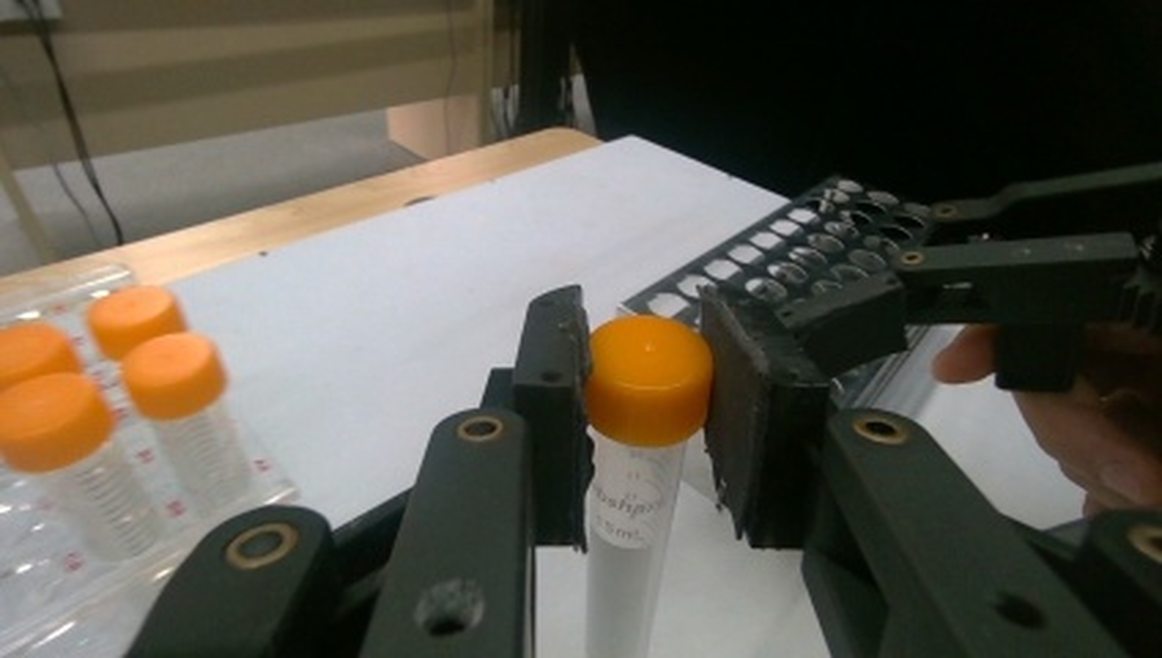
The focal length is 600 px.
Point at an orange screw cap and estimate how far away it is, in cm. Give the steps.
Position in the image: (171, 368)
Endpoints: (160, 339), (188, 413)
Size in pixels = sqrt((188 - 160)^2 + (413 - 339)^2) = 79 px
Real size: about 2.0 cm
Distance = focal length * real size / size in pixels = 600 * 2.0 / 79 = 15.2 cm
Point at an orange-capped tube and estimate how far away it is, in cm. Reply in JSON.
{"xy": [36, 352], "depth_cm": 14.0}
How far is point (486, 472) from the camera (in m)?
0.065
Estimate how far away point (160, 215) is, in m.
1.700
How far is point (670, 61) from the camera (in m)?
1.272
